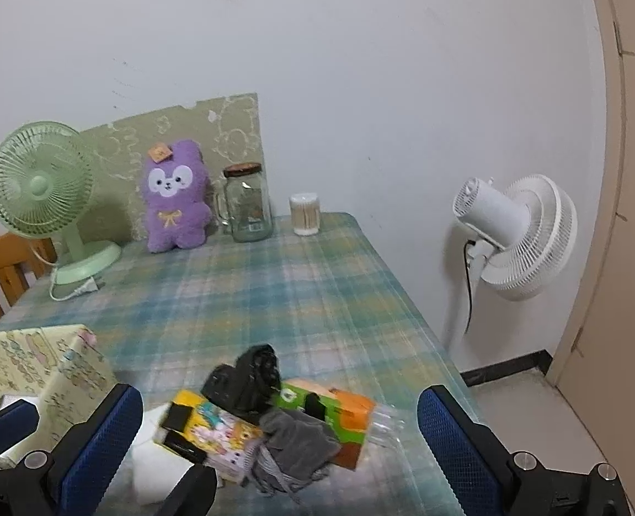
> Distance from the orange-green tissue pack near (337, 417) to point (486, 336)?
About 100.5 cm
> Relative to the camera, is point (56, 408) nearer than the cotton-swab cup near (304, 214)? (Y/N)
Y
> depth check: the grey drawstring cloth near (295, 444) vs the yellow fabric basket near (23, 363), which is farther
The yellow fabric basket
